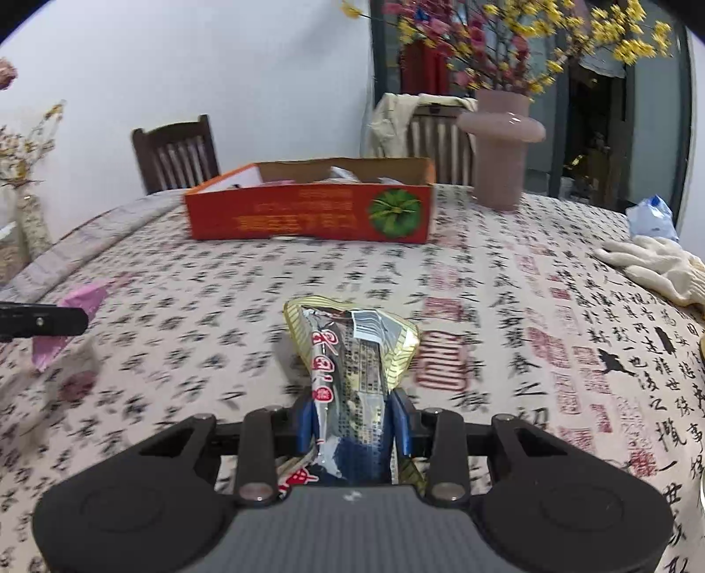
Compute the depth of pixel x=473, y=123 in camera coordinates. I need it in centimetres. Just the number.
40.6

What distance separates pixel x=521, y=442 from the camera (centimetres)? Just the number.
7.7

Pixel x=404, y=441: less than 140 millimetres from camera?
yep

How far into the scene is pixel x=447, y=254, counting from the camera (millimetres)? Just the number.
322

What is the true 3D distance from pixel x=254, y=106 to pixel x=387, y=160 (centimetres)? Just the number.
131.3

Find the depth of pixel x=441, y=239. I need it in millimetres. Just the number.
352

